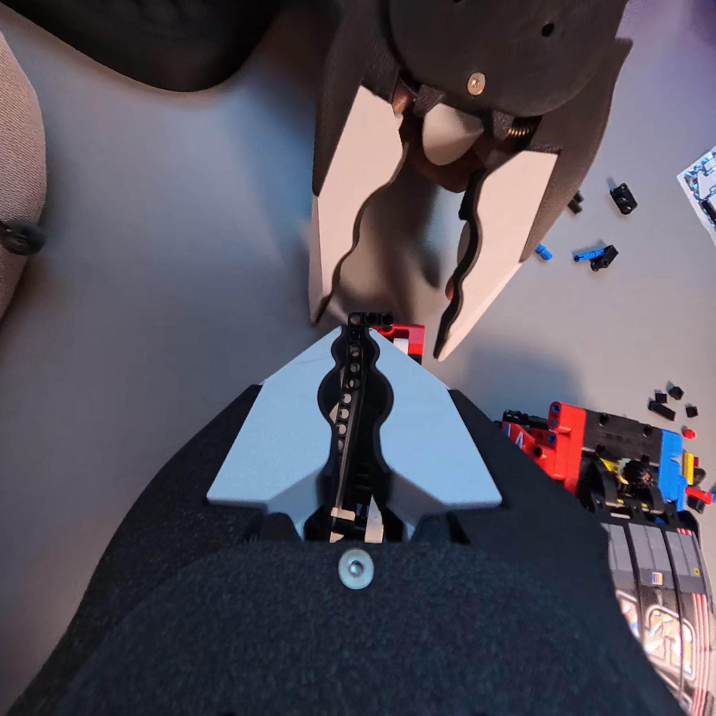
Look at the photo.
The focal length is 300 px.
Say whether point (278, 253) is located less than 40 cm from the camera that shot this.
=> Yes.
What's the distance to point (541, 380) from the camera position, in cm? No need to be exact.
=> 21 cm.
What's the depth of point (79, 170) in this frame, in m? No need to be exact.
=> 0.15 m.
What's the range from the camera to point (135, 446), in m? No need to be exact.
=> 0.15 m.
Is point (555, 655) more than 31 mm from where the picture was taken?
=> Yes.
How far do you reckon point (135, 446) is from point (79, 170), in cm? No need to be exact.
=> 14 cm.
